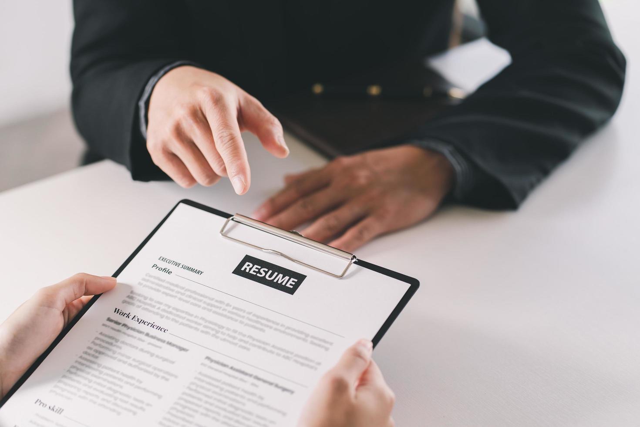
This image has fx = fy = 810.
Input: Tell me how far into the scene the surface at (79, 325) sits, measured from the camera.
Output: Somewhere near 67.2cm.
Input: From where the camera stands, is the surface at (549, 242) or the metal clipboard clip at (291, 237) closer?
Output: The nearer one is the metal clipboard clip at (291, 237).
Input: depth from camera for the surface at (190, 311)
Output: About 66.4cm.
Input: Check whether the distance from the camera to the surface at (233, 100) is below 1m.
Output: Yes
